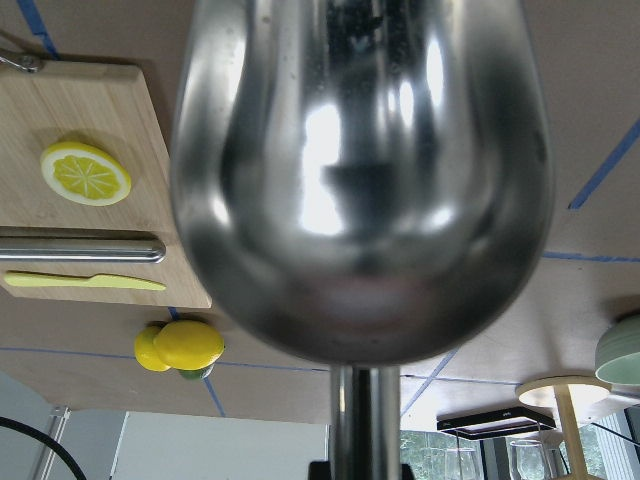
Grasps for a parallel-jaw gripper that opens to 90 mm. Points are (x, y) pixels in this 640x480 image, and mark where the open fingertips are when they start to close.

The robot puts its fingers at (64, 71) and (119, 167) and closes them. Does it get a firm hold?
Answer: No

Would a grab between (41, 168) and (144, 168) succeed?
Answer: Yes

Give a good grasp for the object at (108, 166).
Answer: [[30, 142], [147, 186]]

